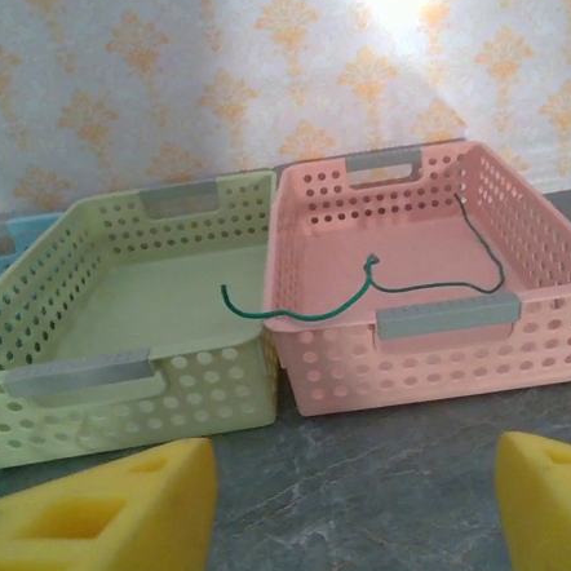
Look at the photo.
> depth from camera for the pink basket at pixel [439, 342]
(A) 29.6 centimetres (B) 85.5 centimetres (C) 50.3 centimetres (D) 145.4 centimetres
(A)
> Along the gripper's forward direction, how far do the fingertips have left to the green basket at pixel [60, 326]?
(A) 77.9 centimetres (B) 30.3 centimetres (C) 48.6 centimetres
(B)
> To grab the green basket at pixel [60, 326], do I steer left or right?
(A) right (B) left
(B)
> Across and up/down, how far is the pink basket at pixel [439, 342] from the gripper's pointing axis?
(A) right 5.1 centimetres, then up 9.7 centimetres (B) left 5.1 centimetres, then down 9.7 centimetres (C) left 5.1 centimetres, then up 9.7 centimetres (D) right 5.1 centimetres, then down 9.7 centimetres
(D)
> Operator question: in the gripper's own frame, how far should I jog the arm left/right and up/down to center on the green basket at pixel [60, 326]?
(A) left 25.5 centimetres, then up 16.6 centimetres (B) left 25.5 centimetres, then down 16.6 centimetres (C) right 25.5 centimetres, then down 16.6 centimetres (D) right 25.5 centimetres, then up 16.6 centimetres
(B)
